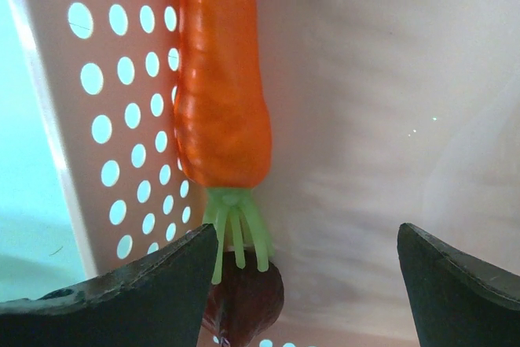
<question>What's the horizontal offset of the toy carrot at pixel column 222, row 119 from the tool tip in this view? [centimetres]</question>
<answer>Left 3.2cm</answer>
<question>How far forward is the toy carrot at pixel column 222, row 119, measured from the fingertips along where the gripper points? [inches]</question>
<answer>About 0.8in</answer>
